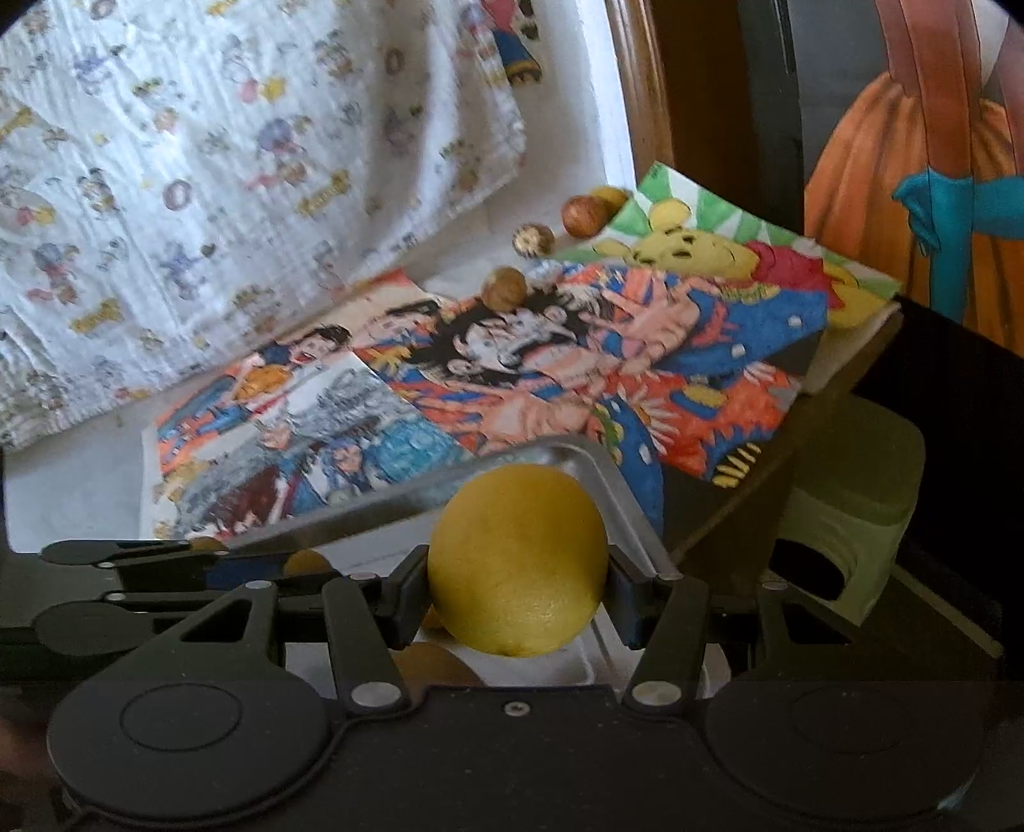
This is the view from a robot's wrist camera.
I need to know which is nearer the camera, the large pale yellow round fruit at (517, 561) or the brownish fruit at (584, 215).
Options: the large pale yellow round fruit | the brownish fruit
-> the large pale yellow round fruit
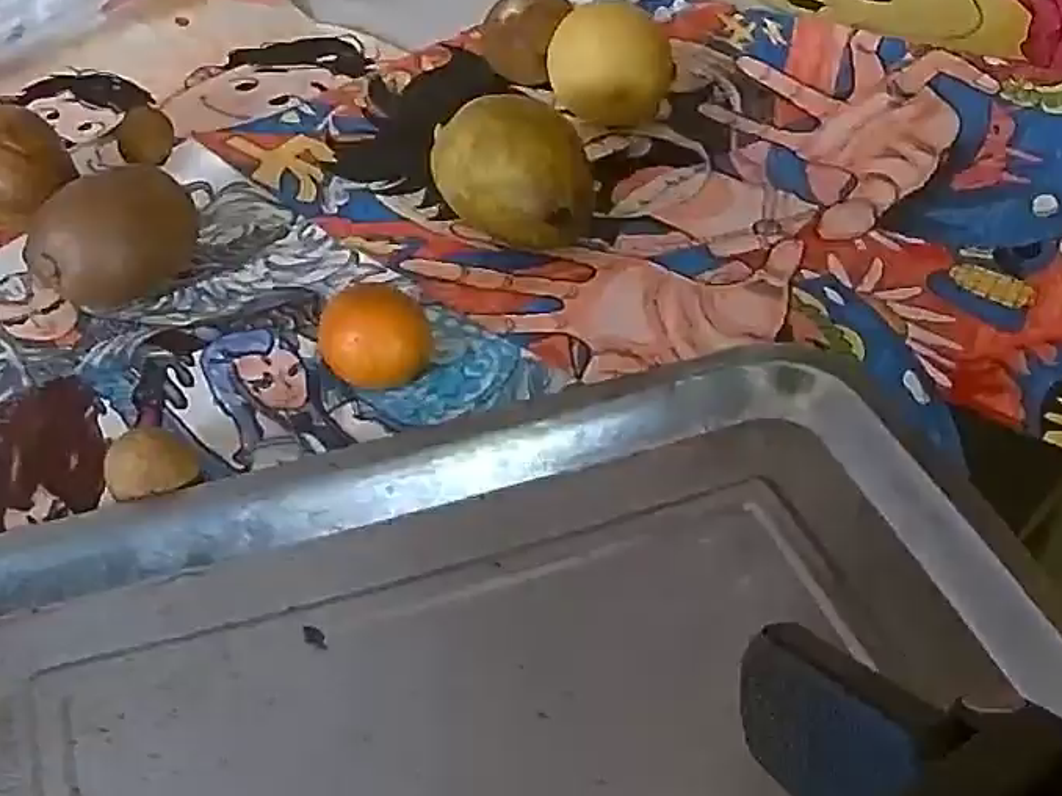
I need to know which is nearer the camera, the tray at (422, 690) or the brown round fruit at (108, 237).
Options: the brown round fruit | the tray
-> the tray
